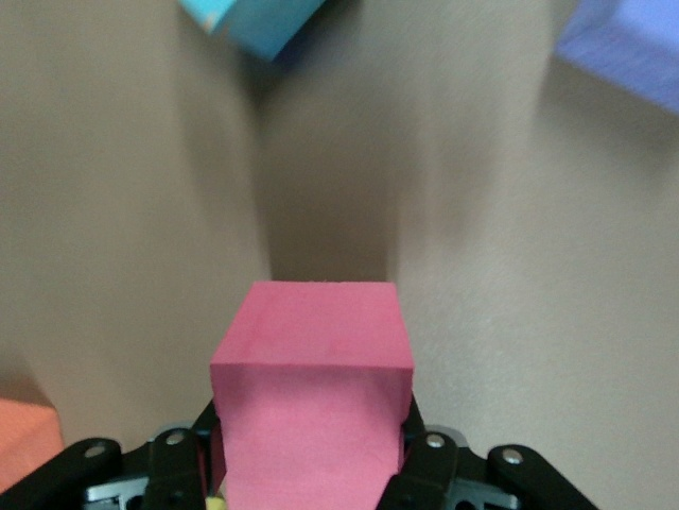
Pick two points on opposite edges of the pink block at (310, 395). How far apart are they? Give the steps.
Actual span ≈ 5.7 cm
Opposite edges: (214, 395), (410, 395)
Span in pixels = 410 − 214 = 196 px
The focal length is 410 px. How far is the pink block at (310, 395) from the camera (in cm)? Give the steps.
Depth = focal length × actual span ÷ span in pixels = 410 × 5.7 ÷ 196 = 11.9 cm
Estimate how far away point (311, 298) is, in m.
0.152
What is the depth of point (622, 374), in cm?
19.9
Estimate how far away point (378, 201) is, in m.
0.196
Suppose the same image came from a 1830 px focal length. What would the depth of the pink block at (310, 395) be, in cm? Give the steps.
Depth = focal length × actual span ÷ span in pixels = 1830 × 5.7 ÷ 196 = 53.2 cm
